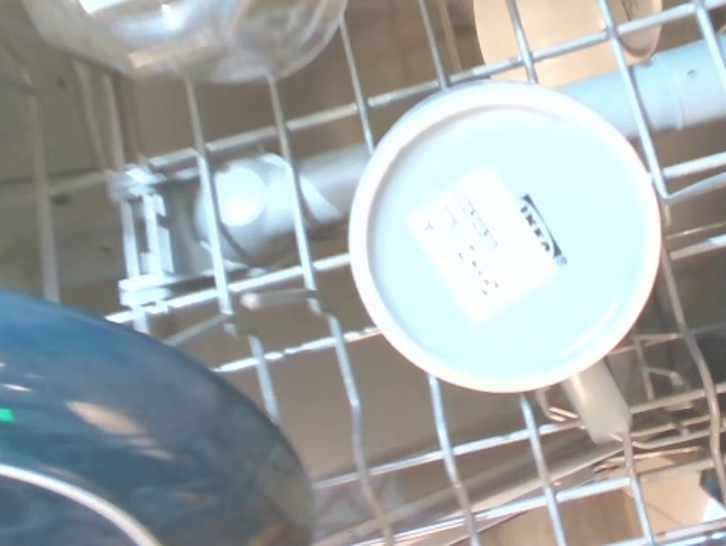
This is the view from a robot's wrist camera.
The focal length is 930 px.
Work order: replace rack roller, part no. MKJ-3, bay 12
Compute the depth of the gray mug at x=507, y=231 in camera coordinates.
9.1 inches
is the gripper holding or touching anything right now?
No gripper fingers are visible, and nothing in view looks held.
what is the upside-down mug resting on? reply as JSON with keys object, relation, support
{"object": "mug", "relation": "on", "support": "wire rack"}
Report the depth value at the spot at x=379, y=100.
14.2 inches
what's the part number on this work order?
MKJ-3
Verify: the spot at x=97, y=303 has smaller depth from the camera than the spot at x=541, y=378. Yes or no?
no
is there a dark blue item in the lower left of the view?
Yes, a dark blue curved item is in the lower left.
